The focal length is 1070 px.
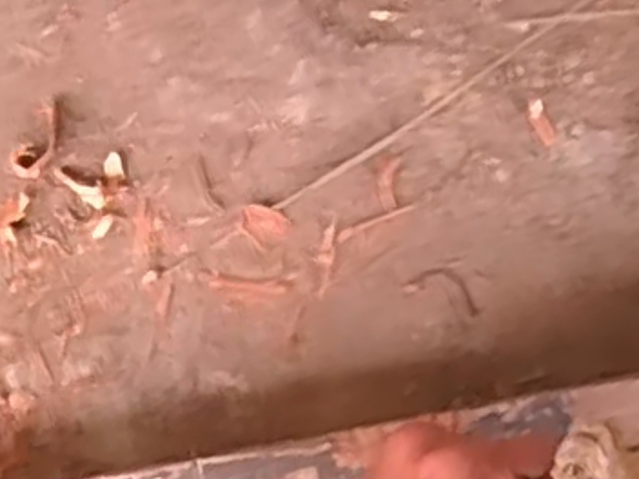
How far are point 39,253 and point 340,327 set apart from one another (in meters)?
0.165

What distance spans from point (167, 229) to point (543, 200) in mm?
206

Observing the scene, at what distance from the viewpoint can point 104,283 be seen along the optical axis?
556mm

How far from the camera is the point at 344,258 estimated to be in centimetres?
57.7

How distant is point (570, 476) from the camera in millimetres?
368

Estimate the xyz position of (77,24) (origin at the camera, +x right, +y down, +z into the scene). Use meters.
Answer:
(-0.136, -0.120, 0.582)

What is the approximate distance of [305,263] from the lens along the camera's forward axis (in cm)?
57.1

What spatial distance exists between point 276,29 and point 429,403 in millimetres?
224

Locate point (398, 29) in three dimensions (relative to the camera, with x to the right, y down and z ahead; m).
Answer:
(0.043, -0.119, 0.610)

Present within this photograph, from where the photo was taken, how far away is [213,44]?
586 millimetres

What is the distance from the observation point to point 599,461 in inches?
14.47

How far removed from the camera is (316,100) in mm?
598

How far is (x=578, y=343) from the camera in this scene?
0.591 metres

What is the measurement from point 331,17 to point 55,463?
287mm

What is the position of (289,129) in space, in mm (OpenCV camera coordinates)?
(-18, -62, 598)

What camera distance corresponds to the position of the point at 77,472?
0.538 m
